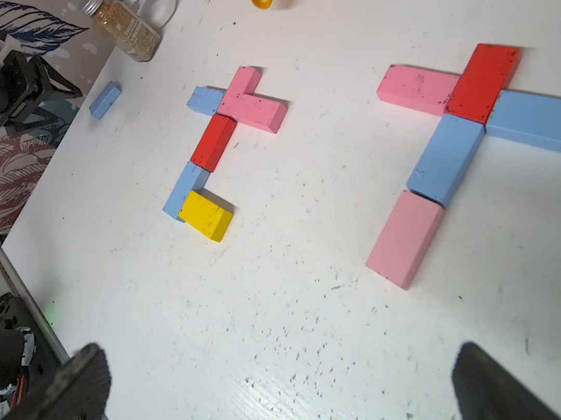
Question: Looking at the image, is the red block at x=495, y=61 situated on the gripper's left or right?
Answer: right

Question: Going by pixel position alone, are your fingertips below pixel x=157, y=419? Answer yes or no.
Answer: no

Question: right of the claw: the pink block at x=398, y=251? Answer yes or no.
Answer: yes

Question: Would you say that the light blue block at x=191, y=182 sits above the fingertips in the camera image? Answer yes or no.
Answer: yes

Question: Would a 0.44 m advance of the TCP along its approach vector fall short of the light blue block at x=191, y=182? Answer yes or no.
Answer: no

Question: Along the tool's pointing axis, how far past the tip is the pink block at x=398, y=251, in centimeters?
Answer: roughly 13.2 cm

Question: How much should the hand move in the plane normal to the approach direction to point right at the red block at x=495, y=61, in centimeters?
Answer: right: 15.8 cm and up: 3.5 cm

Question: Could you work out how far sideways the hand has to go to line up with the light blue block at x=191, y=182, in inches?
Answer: left: 4.0 in

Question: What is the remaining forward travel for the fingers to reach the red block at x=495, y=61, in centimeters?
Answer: roughly 20.3 cm

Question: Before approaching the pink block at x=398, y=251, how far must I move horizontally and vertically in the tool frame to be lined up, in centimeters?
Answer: right: 8.1 cm and down: 7.4 cm

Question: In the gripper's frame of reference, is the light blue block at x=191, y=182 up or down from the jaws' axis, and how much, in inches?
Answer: down: 4.1 in

